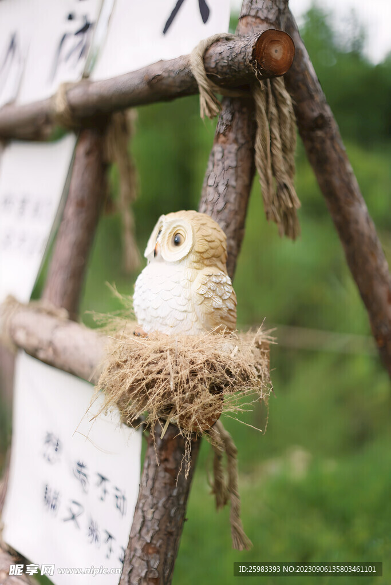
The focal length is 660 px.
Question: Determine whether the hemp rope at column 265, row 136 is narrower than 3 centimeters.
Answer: No.

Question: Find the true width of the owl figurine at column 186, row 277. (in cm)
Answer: 10.9

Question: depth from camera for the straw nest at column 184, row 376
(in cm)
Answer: 53.4

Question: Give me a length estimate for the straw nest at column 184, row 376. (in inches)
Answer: 5.6

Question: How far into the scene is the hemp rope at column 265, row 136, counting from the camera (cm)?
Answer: 64.2

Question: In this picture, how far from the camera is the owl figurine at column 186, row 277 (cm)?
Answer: 58.3

